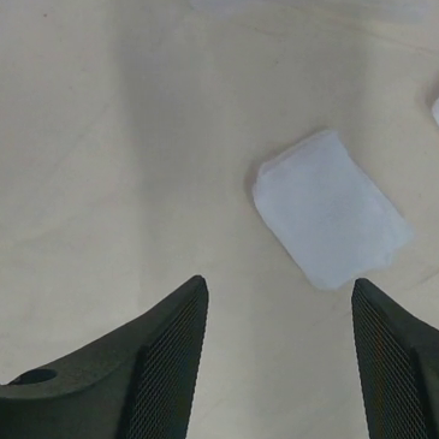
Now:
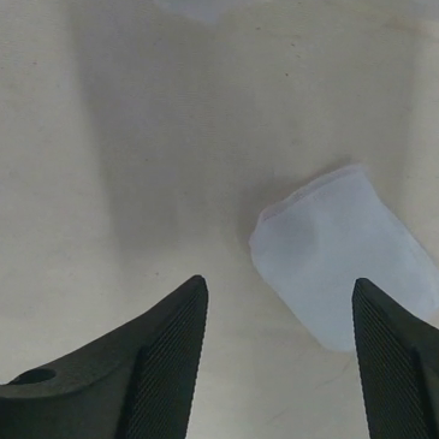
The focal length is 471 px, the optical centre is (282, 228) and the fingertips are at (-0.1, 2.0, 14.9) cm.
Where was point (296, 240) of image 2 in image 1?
[288, 190]
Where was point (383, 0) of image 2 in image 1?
[342, 9]
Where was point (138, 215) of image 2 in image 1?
[167, 168]
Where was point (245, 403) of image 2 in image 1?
[251, 340]
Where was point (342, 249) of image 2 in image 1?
[324, 198]
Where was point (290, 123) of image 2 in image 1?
[280, 98]
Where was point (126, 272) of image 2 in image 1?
[156, 215]
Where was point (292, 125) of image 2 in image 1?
[282, 100]
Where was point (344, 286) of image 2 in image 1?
[328, 232]
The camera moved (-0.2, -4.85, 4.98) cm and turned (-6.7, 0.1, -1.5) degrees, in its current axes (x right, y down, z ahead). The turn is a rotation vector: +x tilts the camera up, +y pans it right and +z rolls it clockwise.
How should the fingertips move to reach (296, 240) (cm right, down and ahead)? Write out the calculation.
Same point in image 1: (288, 190)
Lens distortion: small
With the camera's turn undone = (288, 190) rotated by (6.7, -0.1, 1.5) degrees = (289, 134)
Shift in y = 134 - 240 = -106 px
Pixels from centre = 134 - 228 = -94 px
Depth = (focal length * move down - pixels from centre * move ahead) / shift = (471 * (-4.85) - (-94) * 4.98) / (-106) = (-2284.35 - (-468.12)) / (-106) = -1816.23 / (-106) = 17.1 cm
Right of the camera = (x - centre x) * depth / focal length = (296 - 282) * 17.1 / 471 = 0.5 cm
Down from the camera = (y - centre y) * depth / focal length = (240 - 228) * 17.1 / 471 = 0.4 cm
Offset = (right, down, depth) - fingertips = (0.5, 0.4, 17.1) - (-0.1, 2.0, 14.9) = (0.6, -1.6, 2.2) cm
Would closing now pinch that exact spot? no
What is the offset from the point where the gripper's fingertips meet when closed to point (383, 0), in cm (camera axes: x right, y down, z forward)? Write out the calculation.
Same point in image 1: (342, 9)
Lens distortion: small
With the camera's turn undone = (342, 9) rotated by (6.7, -0.1, 1.5) degrees = (352, -60)
Shift in y = -60 - 0 = -60 px
Pixels from centre = -60 - 228 = -288 px
Depth = (focal length * move down - pixels from centre * move ahead) / shift = (471 * (-4.85) - (-288) * 4.98) / (-60) = (-2284.35 - (-1434.24)) / (-60) = -850.11 / (-60) = 14.2 cm
Right of the camera = (x - centre x) * depth / focal length = (383 - 282) * 14.2 / 471 = 3.0 cm
Down from the camera = (y - centre y) * depth / focal length = (0 - 228) * 14.2 / 471 = -6.9 cm
Offset = (right, down, depth) - fingertips = (3.0, -6.9, 14.2) - (-0.1, 2.0, 14.9) = (3.1, -8.9, -0.7) cm
Would closing now pinch that exact spot? no
